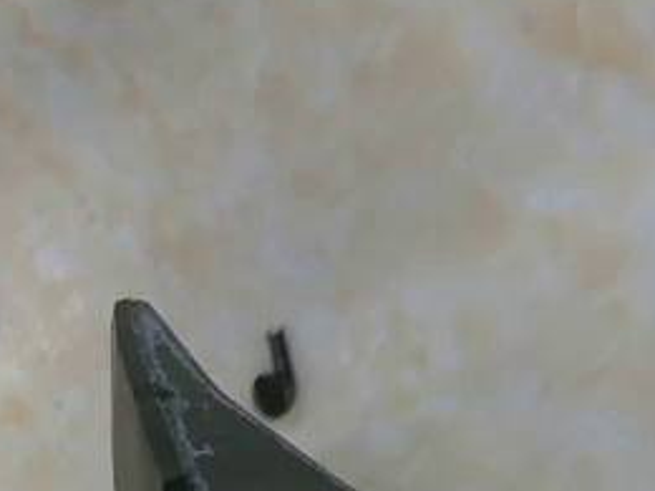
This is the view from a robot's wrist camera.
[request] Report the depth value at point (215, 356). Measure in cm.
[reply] 38.7cm
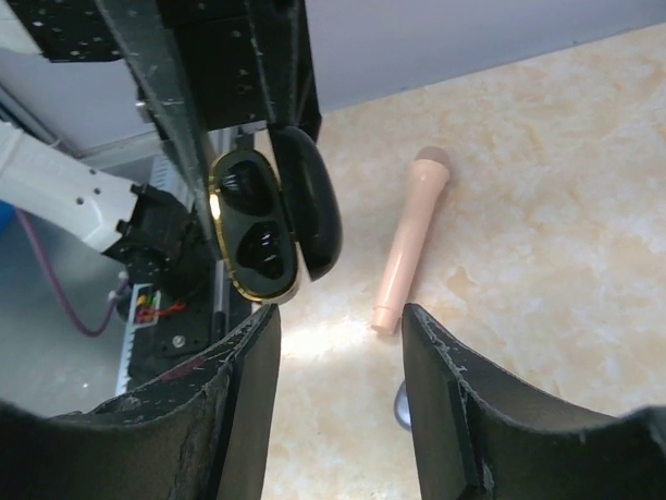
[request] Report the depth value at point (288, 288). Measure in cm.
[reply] 15.2cm
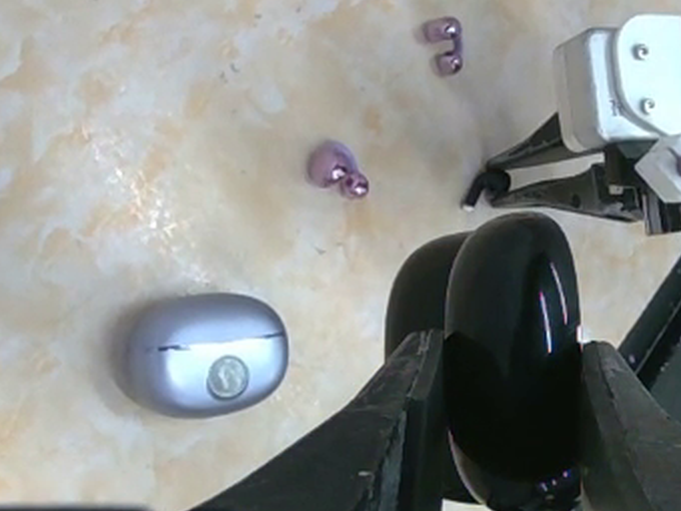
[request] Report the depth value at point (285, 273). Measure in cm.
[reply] 39.9cm
